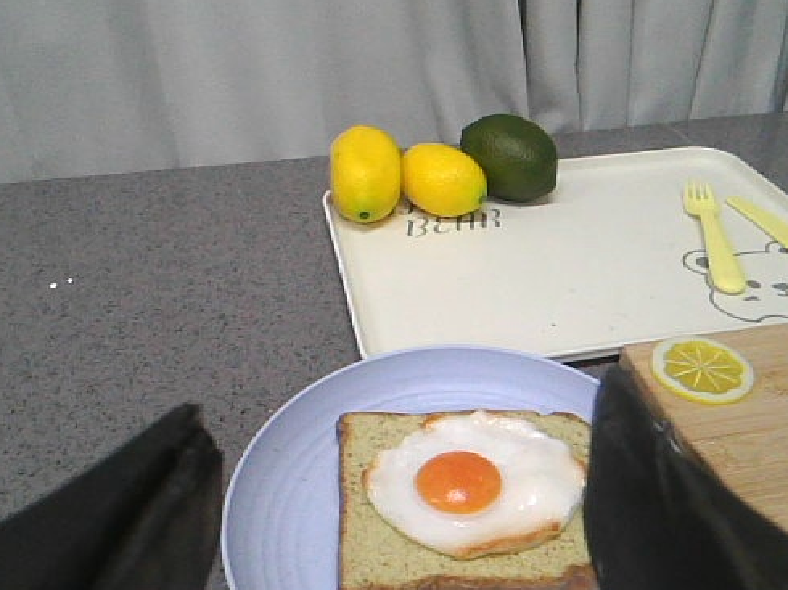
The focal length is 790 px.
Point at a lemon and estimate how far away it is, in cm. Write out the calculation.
Location: (444, 180)
Edges: (402, 180), (484, 180)
Apparent span = 484 - 402 = 82 px
Physical span: about 6.6 cm
Depth = focal length * physical span / apparent span = 790 * 6.6 / 82 = 63.6 cm
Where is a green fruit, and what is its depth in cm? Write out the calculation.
Location: (517, 155)
Edges: (489, 116), (539, 196)
Apparent span = sqrt((539 - 489)^2 + (196 - 116)^2) = 94 px
Physical span: about 7.9 cm
Depth = focal length * physical span / apparent span = 790 * 7.9 / 94 = 66.4 cm
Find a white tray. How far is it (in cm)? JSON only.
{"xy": [584, 272], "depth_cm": 58.4}
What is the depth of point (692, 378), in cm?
45.6
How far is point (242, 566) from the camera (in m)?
0.351
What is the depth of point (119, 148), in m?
0.714
